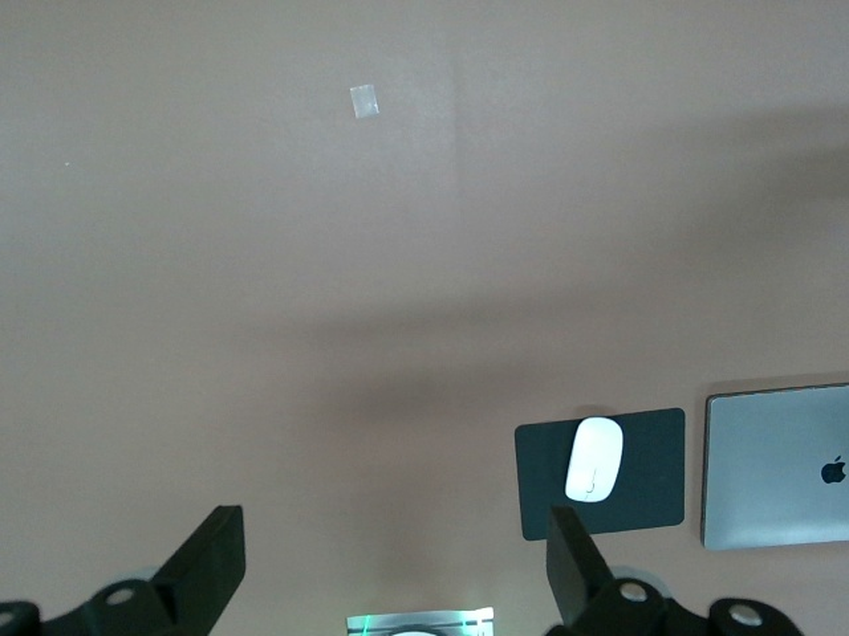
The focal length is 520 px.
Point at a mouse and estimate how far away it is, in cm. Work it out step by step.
Pixel: (594, 460)
Endpoints: (571, 455), (619, 464)
Size in pixels = sqrt((619 - 571)^2 + (464 - 455)^2) = 49 px
Physical size ≈ 6.0 cm
Distance from the camera = focal length * physical size / size in pixels = 520 * 6.0 / 49 = 63.7 cm
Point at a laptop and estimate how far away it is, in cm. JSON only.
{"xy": [782, 464], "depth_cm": 63.1}
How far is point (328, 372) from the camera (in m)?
0.60
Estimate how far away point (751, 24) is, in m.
0.51
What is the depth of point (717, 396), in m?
0.61
